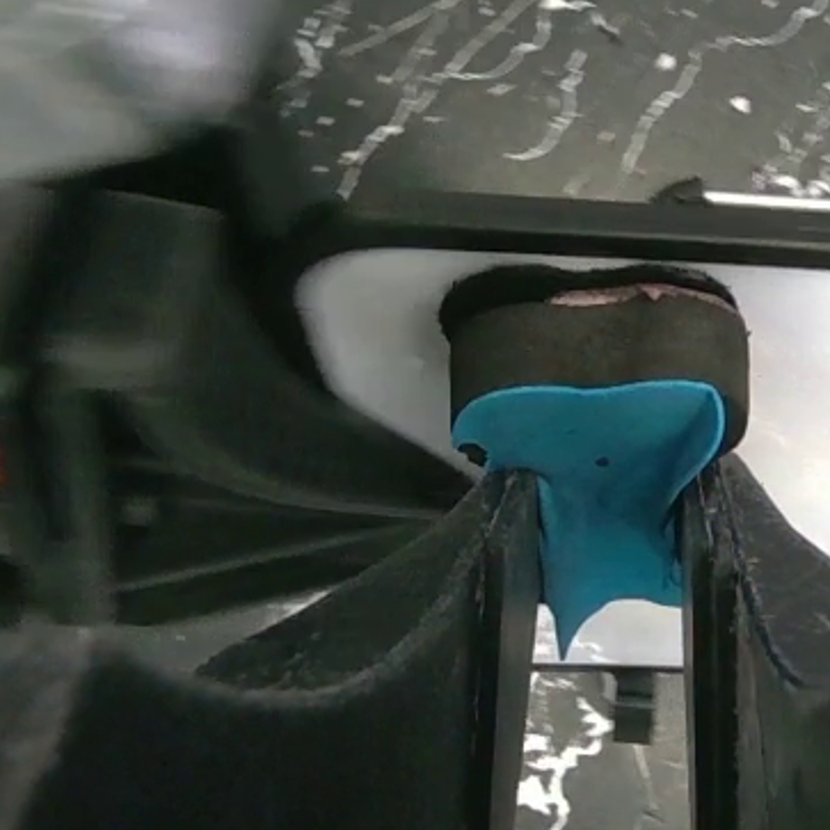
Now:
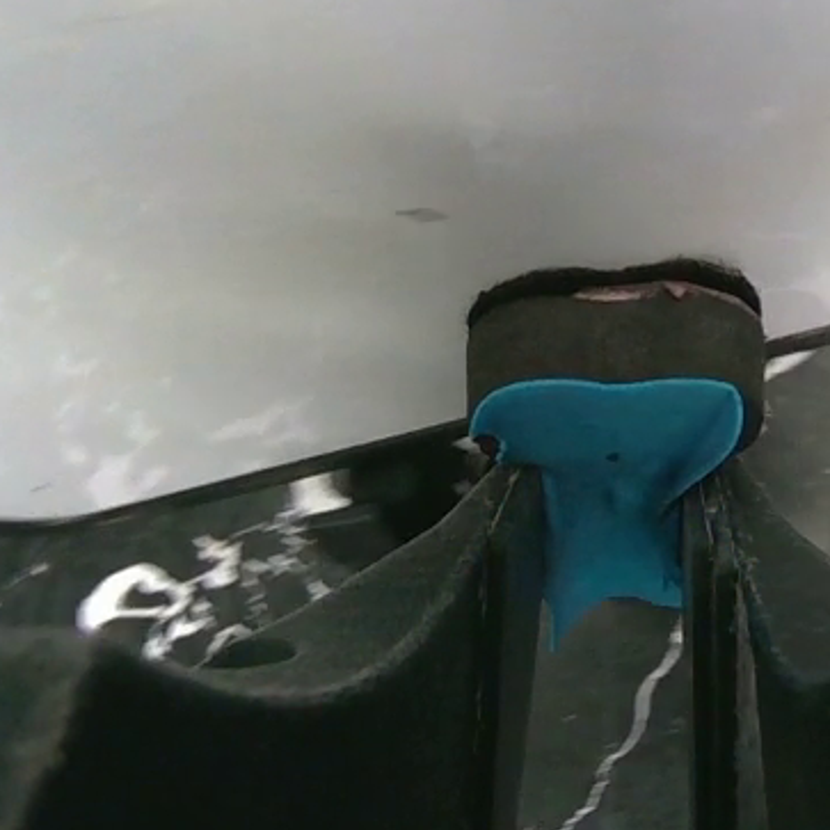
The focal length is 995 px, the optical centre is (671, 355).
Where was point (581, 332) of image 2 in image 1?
moved
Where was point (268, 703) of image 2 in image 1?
on the gripper
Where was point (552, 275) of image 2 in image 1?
moved
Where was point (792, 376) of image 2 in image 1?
out of view
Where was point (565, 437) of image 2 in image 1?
moved
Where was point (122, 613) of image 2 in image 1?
hidden
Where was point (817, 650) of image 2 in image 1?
on the gripper
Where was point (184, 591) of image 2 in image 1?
hidden
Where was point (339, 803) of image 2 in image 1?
on the gripper
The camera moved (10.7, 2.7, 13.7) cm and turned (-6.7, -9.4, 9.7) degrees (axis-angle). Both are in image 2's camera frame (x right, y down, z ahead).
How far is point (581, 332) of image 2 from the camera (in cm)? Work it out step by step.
In image 1: it moved, so can't triangulate
Depth by eye ≈ 11.8 cm
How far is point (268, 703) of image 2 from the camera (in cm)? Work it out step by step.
In image 1: it moves with the camera, so can't triangulate
Depth by eye ≈ 4.3 cm
